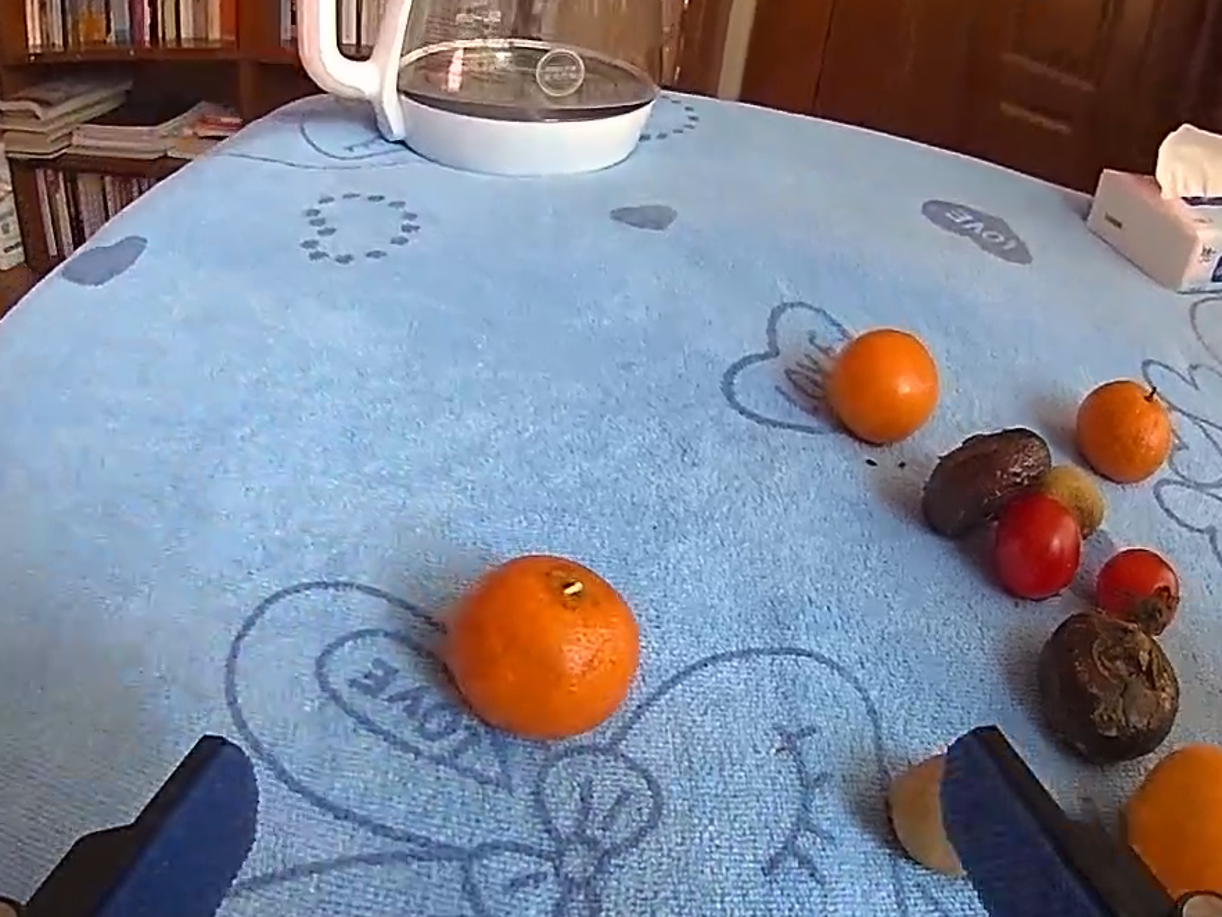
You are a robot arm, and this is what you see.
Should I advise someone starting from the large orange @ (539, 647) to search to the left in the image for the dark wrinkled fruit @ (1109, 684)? no
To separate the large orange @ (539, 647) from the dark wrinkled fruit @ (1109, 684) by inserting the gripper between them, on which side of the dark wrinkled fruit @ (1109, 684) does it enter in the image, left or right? left
